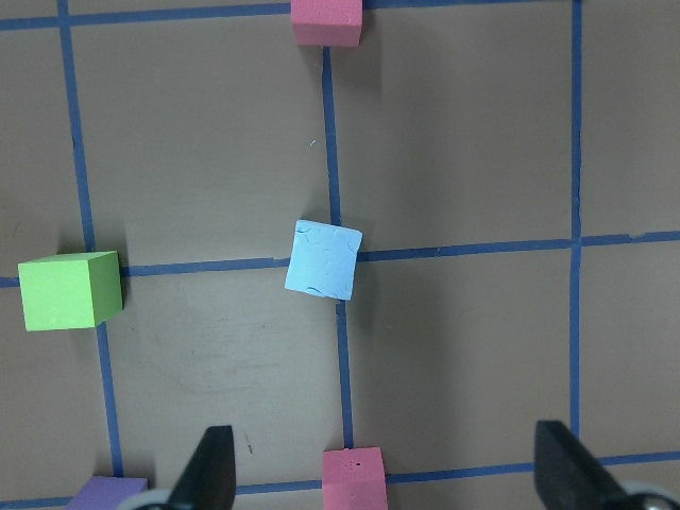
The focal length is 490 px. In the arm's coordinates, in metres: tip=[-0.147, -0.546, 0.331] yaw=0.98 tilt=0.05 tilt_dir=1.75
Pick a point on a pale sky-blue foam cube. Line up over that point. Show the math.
Pale sky-blue foam cube: pixel (322, 266)
Spot straight below the gripper: (347, 298)
Offset right in the image ≈ -0.022 m
Offset up in the image ≈ 0.029 m
Image right, in the arm's axes = (cos(yaw), sin(yaw)) = (cos(0.98), sin(0.98)) = (0.557, 0.830)
Image up, in the arm's axes = (-sin(yaw), cos(yaw)) = (-0.830, 0.557)
Move = offset right × image right + offset up × image up = -0.022 × (0.557, 0.830) + 0.029 × (-0.830, 0.557) = (-0.036, -0.002) m
Target = tip + move = (-0.147, -0.546) + (-0.036, -0.002) = (-0.183, -0.548) m
Length of the move = √((-0.036)² + (-0.002)²) = 0.036 m
Lined up to begin with (within 0.02 m)? 0.036 ≥ 0.02, so no
